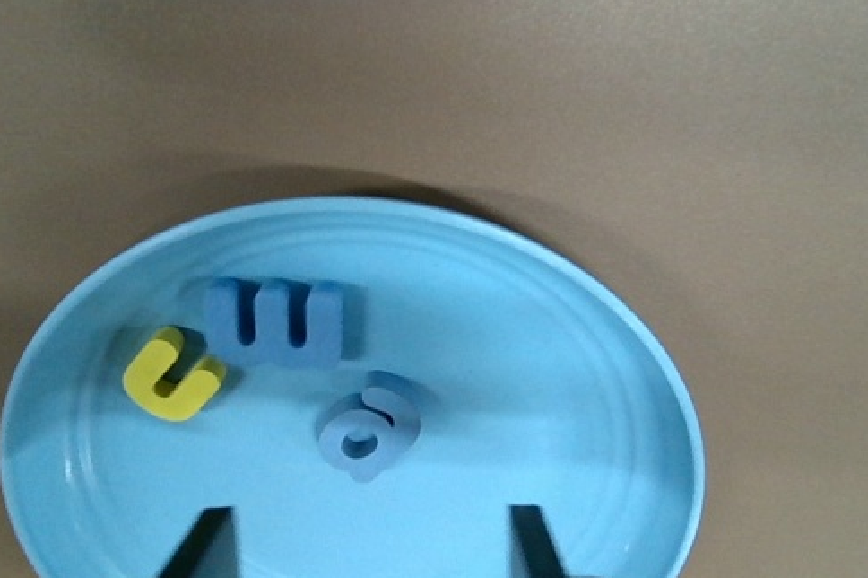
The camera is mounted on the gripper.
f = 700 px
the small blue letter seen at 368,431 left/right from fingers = 0.004 meters left
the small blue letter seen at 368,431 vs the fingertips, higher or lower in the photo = higher
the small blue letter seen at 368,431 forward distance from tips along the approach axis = 0.048 meters
